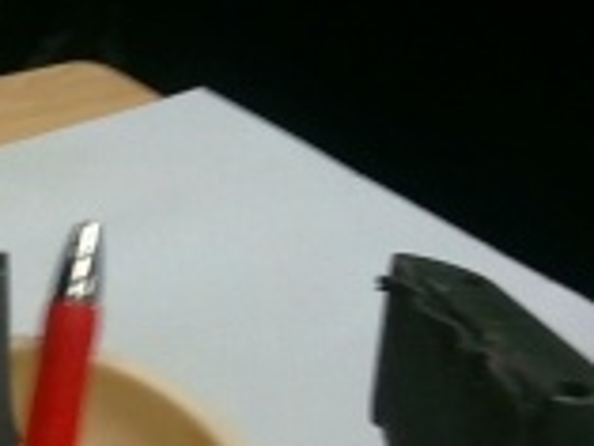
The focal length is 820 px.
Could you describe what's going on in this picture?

A large white, paper-like surface lies over what looks like a light wooden tabletop, with a very dark background behind it. At the lower left, a red pen-like object with a shiny metallic end stands in front of a round tan item. A dark, rough-edged piece, probably part of the gripper, fills the lower right.

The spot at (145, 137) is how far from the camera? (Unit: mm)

Roughly 484 mm.

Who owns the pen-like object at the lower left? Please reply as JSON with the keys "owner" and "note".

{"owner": null, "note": "The photo can't tell who owns it."}

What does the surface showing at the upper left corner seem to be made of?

Light-coloured wood

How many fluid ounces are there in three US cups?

Three US cups hold 24 US fluid ounces.

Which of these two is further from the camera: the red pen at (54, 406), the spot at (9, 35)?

The spot at (9, 35), by depth.

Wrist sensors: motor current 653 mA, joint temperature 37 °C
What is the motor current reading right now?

The motor current is 653 mA.

